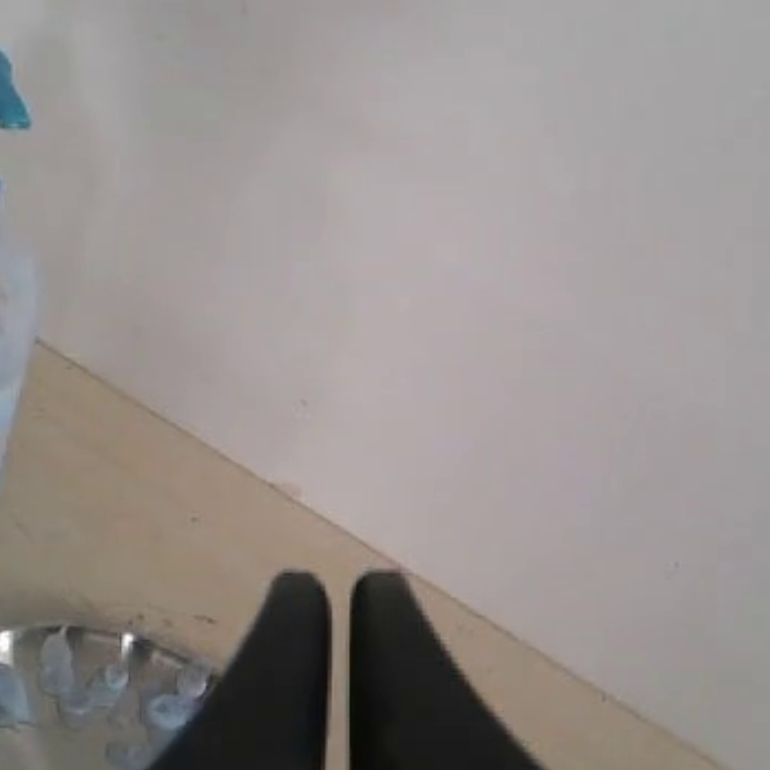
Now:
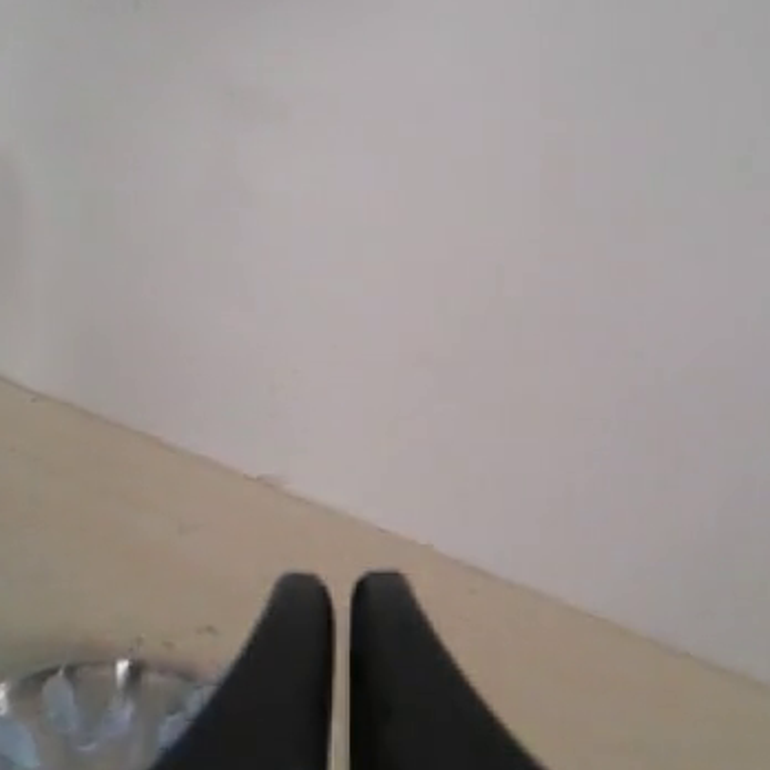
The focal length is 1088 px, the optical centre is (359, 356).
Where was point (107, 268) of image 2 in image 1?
[167, 253]
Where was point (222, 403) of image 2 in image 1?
[254, 402]
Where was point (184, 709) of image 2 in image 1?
[178, 691]
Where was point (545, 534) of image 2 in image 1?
[546, 582]
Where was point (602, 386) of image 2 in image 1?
[629, 447]
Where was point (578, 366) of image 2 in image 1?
[609, 424]
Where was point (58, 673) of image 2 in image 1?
[59, 633]
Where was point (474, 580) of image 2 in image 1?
[469, 616]
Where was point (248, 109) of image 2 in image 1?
[335, 124]
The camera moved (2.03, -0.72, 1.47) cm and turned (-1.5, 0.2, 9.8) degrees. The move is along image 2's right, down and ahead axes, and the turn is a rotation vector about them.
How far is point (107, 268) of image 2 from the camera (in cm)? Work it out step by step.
Same point in image 1: (167, 253)
Lens distortion: small
Corrected for the turn = (167, 253) rotated by (1.5, -0.2, -9.8) degrees = (145, 259)
Parallax in x = 145 − 107 = 38 px
Pixels from centre = 145 − 359 = -214 px
Depth = (focal length × move right − pixels from centre × move ahead) ÷ parallax = (1088 × 2.03 − (-214) × 1.47) ÷ 38 = (2208.64 − (-314.58)) ÷ 38 = 2523.22 ÷ 38 = 66.4 cm
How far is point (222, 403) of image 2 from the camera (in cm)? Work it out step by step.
Same point in image 1: (254, 402)
Lens distortion: small
Corrected for the turn = (254, 402) rotated by (1.5, -0.2, -9.8) degrees = (257, 391)
Parallax in x = 257 − 222 = 35 px
Pixels from centre = 257 − 359 = -102 px
Depth = (focal length × move right − pixels from centre × move ahead) ÷ parallax = (1088 × 2.03 − (-102) × 1.47) ÷ 35 = (2208.64 − (-149.94)) ÷ 35 = 2358.58 ÷ 35 = 67.4 cm
